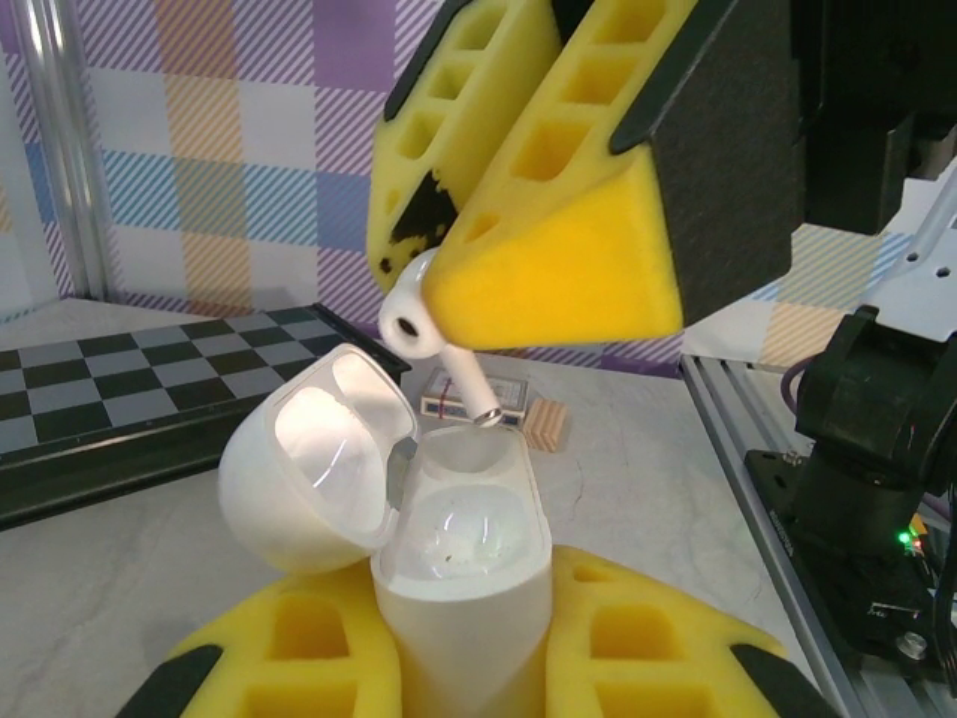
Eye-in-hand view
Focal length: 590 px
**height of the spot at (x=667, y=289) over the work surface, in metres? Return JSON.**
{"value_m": 0.228}

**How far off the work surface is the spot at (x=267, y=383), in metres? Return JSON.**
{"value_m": 0.041}

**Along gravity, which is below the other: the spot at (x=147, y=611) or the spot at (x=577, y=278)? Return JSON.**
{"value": "spot at (x=147, y=611)"}

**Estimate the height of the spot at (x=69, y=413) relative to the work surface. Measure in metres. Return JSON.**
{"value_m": 0.042}

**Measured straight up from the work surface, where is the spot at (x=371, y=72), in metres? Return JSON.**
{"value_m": 0.268}

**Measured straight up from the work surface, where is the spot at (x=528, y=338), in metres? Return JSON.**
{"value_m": 0.218}

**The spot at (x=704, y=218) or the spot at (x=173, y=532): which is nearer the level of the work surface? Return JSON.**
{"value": "spot at (x=173, y=532)"}

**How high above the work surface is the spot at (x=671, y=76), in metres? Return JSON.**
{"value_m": 0.257}

